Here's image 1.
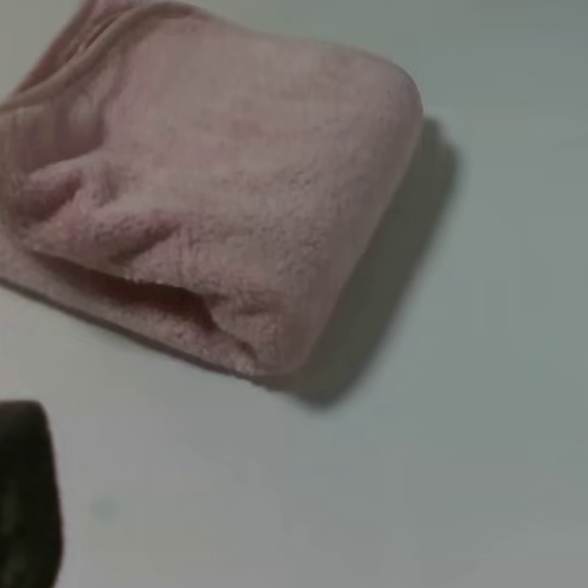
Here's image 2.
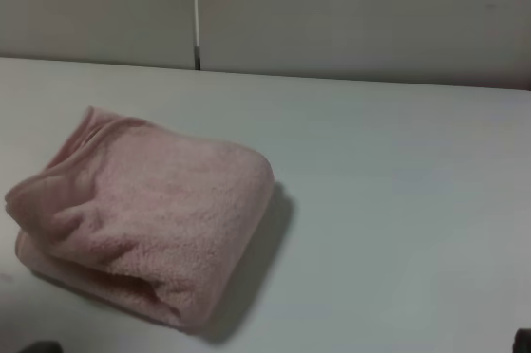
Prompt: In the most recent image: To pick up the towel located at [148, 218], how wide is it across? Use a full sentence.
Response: The estimated width of the towel located at [148, 218] is 16.1 cm.

